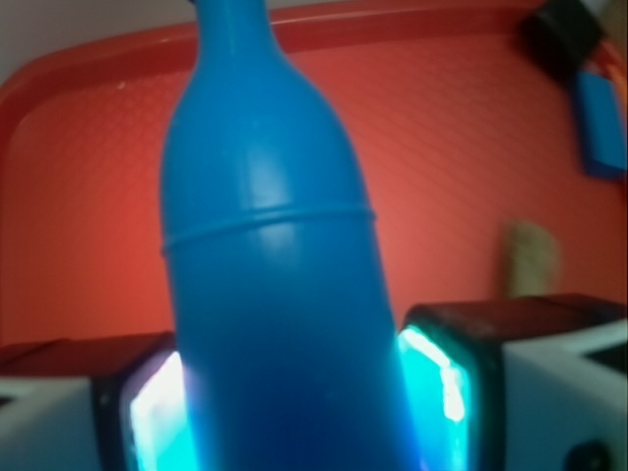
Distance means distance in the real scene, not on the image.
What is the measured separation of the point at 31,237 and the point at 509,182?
0.866 ft

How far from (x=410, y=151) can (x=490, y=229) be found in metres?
0.059

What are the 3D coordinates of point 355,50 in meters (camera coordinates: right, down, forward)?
(0.024, -0.107, 0.186)

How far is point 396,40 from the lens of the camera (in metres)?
0.187

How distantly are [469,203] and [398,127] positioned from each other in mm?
56

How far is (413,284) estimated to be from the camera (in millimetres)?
166

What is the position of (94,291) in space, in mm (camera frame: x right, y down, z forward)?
(-114, 29, 160)

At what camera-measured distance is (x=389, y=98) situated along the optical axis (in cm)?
18.1

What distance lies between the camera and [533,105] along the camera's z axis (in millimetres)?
183

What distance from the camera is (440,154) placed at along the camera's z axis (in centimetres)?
17.7

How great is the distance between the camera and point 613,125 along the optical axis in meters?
0.168

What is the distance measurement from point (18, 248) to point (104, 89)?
105mm

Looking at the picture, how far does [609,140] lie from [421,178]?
10.7cm

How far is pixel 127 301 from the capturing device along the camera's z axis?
15.9cm

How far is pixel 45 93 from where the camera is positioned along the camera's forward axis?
6.97 inches

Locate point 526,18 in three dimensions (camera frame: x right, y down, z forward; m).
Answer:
(0.119, -0.121, 0.171)

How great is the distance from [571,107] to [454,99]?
0.239 ft

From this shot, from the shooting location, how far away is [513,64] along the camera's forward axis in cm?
18.6
